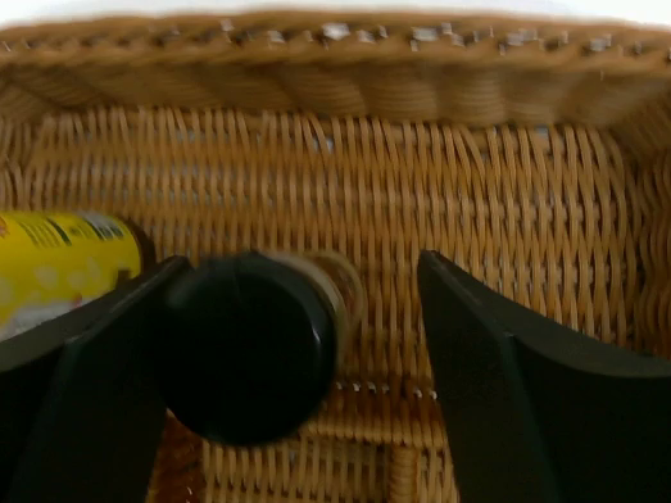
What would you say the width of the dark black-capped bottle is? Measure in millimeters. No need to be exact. It's about 40 millimetres across.
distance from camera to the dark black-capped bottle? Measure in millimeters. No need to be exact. 106 millimetres, roughly.
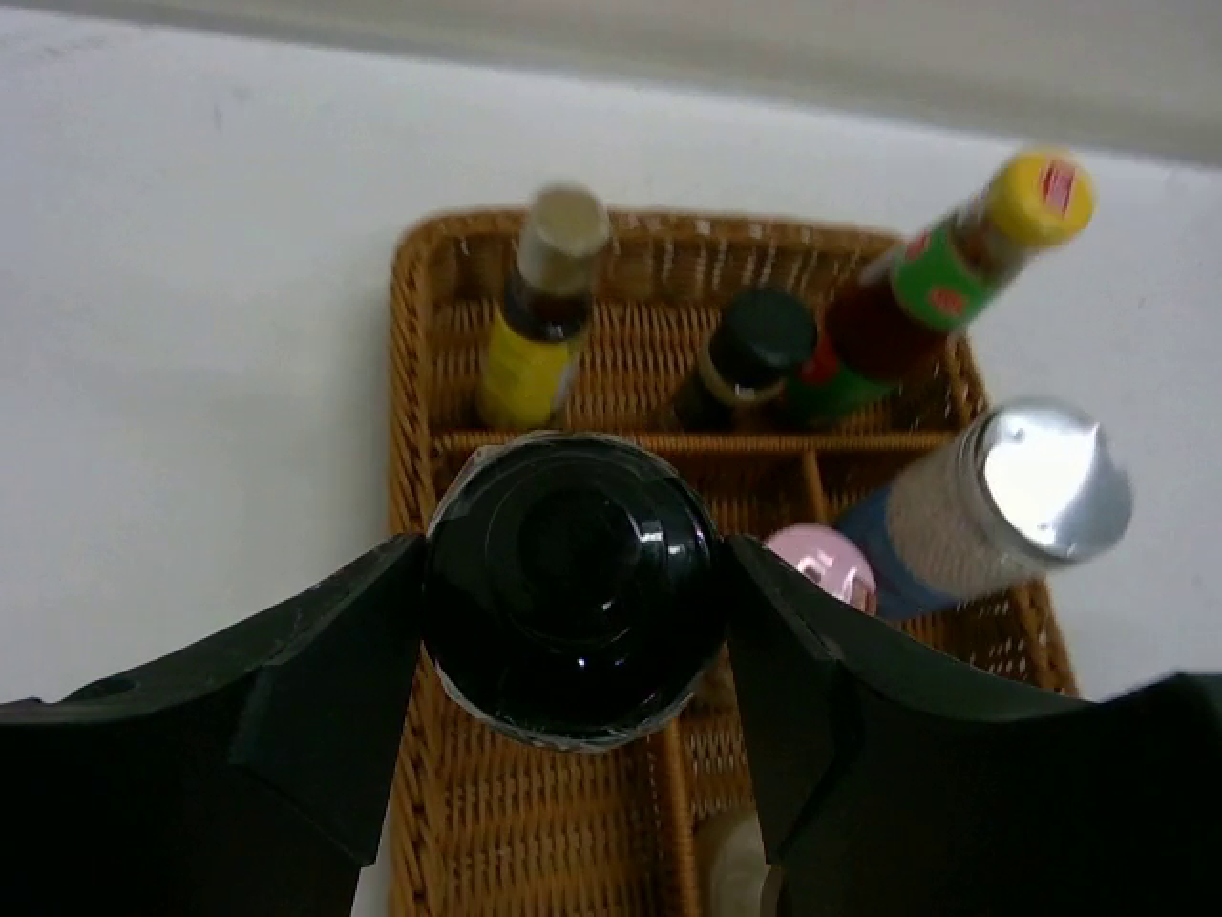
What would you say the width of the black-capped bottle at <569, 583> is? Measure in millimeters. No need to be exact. It's about 52 millimetres across.
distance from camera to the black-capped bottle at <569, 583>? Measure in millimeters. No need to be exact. 126 millimetres, roughly.
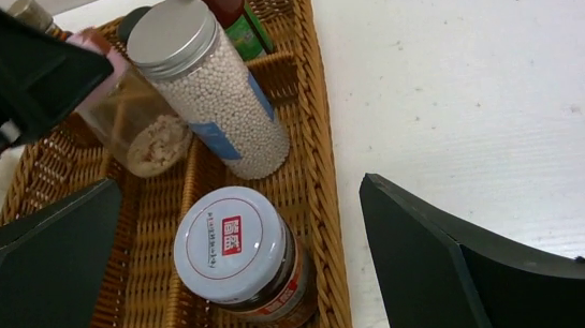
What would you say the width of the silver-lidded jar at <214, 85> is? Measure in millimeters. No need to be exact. It's about 56 millimetres across.
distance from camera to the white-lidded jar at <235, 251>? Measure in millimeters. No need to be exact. 215 millimetres, roughly.
